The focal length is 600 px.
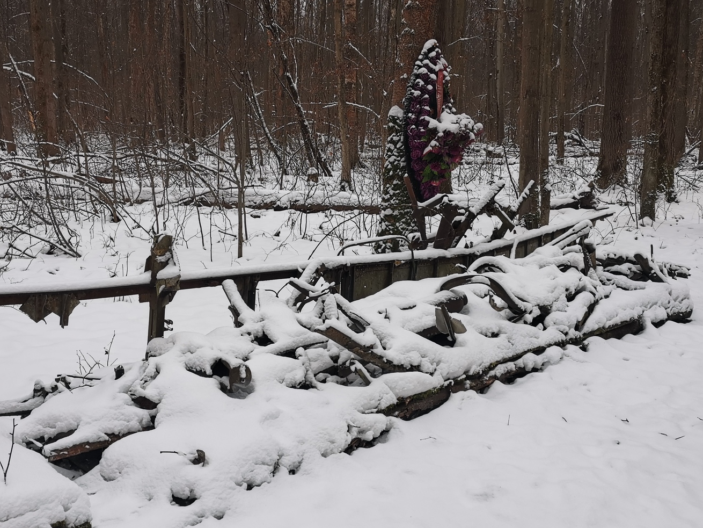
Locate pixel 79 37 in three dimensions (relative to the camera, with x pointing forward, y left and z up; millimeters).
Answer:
(19348, 8809, 7254)

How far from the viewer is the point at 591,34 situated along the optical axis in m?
23.0

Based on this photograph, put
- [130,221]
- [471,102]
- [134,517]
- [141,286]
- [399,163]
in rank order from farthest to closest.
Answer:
[471,102]
[130,221]
[399,163]
[141,286]
[134,517]

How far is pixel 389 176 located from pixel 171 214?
480cm

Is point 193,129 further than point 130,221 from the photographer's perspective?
Yes

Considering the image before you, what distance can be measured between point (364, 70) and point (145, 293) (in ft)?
28.6

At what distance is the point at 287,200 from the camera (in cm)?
1024

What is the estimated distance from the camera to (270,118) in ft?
46.5

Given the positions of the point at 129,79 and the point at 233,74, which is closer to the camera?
the point at 233,74

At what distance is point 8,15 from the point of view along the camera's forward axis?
1949 cm

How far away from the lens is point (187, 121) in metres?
11.1

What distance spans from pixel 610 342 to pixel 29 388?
14.9 ft

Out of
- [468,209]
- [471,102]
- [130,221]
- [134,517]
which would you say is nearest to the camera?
[134,517]

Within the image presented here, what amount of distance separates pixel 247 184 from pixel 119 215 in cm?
305

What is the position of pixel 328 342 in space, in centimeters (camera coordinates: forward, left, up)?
(347, 14, -46)

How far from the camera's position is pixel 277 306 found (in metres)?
3.63

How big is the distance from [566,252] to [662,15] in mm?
7682

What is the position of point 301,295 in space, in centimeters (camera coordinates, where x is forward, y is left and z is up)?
(377, 32, -20)

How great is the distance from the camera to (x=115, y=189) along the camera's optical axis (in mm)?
8461

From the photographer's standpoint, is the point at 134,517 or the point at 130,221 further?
the point at 130,221

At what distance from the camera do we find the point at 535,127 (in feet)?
26.3

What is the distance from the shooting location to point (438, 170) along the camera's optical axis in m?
5.95

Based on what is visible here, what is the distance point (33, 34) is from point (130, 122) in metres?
3.53
